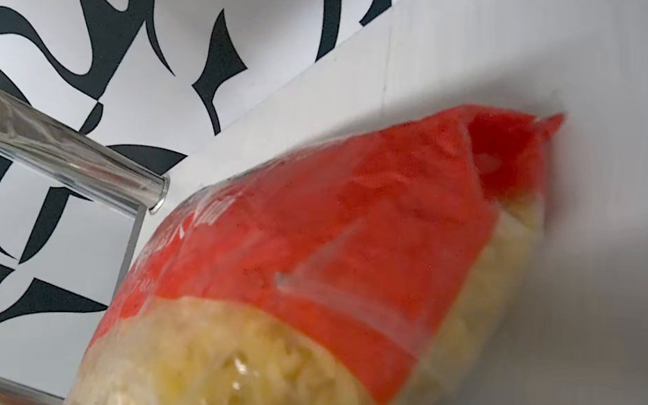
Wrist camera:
Depth estimate for pixel (x=228, y=14), please. In inches, please. Number only.
14.3

Estimate how far from the lens pixel (x=162, y=14) is. In inches, please. Number only.
14.5

Estimate the camera's range to pixel (x=234, y=23). In inches, please. Number only.
14.5

Find the distance between pixel (x=77, y=209) and the camera. In inches, please. Number only.
23.3

